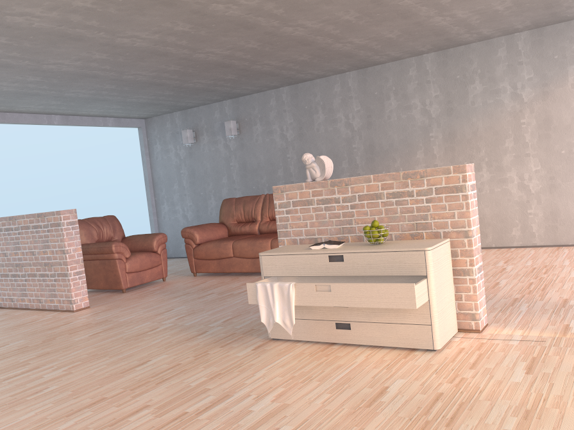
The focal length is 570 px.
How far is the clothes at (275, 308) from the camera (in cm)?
361.1
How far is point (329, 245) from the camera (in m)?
3.760
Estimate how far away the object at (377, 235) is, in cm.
363.8
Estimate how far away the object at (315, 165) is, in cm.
417.3
